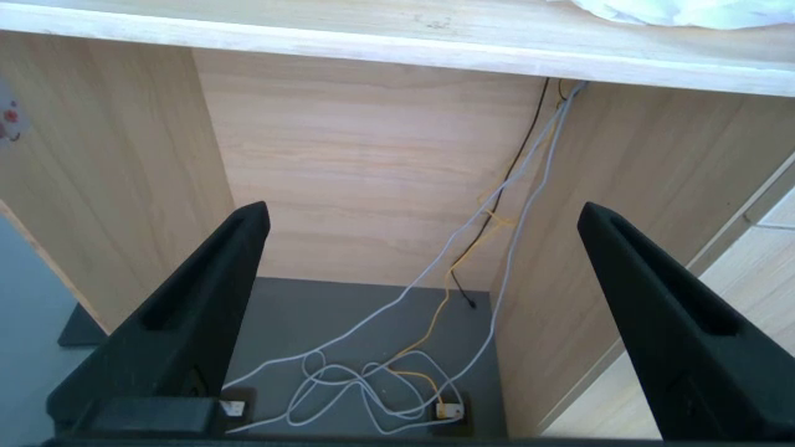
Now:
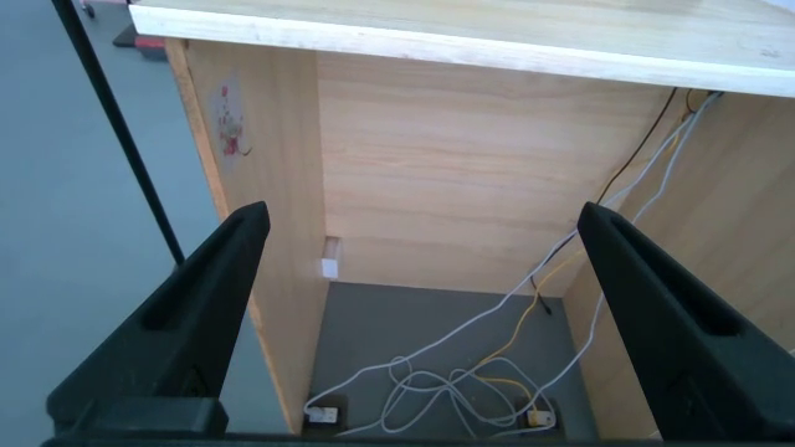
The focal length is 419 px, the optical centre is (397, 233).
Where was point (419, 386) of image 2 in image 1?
[329, 380]
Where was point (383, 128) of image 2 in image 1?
[272, 121]
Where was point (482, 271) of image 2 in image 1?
[403, 265]
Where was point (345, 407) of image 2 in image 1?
[253, 401]
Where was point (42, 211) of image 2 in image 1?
out of view
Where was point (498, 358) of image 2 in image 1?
[414, 351]
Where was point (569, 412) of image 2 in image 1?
[479, 405]
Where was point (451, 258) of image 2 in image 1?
[369, 252]
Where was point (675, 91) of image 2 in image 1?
[548, 80]
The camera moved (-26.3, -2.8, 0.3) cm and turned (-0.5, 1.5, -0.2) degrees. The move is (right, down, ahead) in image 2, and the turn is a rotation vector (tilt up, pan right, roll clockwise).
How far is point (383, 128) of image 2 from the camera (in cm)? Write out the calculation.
Same point in image 1: (272, 121)
Lens distortion: small
With the camera's turn undone = (272, 121) rotated by (0.5, -1.5, 0.2) degrees = (260, 116)
Shift in x = 260 - 383 = -123 px
Pixels from centre = 260 - 397 = -137 px
Depth = (focal length * move right - pixels from centre * move ahead) / shift = (419 * (-26.3) - (-137) * 0.3) / (-123) = (-11019.7 - (-41.1)) / (-123) = -10978.6 / (-123) = 89.3 cm
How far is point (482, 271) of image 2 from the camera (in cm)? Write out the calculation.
Same point in image 1: (403, 265)
Lens distortion: small
With the camera's turn undone = (403, 265) rotated by (0.5, -1.5, 0.2) degrees = (392, 261)
Shift in x = 392 - 482 = -90 px
Pixels from centre = 392 - 397 = -5 px
Depth = (focal length * move right - pixels from centre * move ahead) / shift = (419 * (-26.3) - (-5) * 0.3) / (-90) = (-11019.7 - (-1.5)) / (-90) = -11018.2 / (-90) = 122.4 cm
